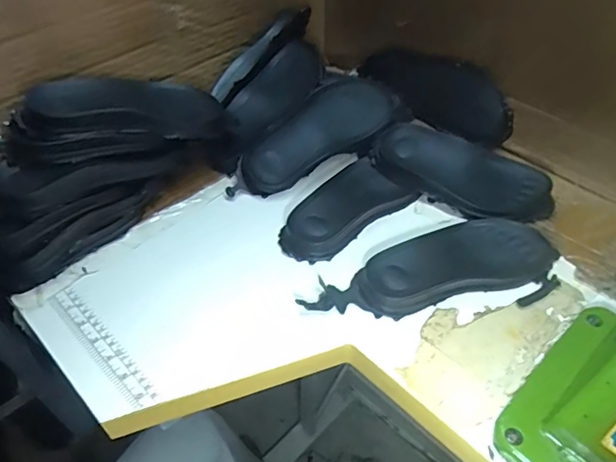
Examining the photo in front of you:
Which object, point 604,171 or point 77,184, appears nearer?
point 77,184

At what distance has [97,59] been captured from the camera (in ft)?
1.924

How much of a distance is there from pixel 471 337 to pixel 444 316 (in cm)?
3.1

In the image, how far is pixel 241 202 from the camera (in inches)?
23.68

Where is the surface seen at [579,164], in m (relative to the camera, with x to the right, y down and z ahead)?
(0.328, -0.080, 0.612)

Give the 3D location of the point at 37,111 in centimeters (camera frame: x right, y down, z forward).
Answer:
(-27.7, -12.2, 51.8)

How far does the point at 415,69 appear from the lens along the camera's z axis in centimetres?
67.0

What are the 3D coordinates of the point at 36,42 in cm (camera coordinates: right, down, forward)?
(-29.1, -20.2, 54.3)

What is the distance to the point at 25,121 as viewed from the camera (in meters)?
0.526

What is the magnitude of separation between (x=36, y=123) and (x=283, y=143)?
0.864ft

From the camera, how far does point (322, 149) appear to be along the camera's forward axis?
62.0 cm

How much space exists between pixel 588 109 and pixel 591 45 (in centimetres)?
7.1

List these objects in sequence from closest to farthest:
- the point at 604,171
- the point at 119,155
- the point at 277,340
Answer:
the point at 277,340, the point at 119,155, the point at 604,171

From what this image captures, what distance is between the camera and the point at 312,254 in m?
0.540

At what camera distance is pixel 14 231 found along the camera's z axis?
0.488m

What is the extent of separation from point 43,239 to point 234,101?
0.281m

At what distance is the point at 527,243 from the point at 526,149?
0.499ft

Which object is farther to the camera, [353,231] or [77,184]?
[353,231]

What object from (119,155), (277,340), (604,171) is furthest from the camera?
(604,171)

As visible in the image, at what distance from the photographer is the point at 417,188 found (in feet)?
1.996

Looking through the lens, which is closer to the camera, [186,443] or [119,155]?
[119,155]

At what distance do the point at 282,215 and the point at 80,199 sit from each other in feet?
0.706

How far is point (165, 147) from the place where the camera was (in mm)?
564
